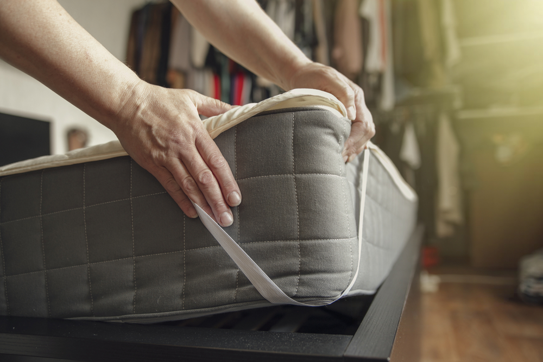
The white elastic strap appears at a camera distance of 49 centimeters.
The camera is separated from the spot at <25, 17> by 49 centimeters.
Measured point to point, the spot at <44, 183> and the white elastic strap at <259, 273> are 31 centimeters apart.
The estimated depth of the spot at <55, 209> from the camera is 59 centimeters.
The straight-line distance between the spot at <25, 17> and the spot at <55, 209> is 23 centimeters.
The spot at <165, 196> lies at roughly 54 centimeters from the camera.
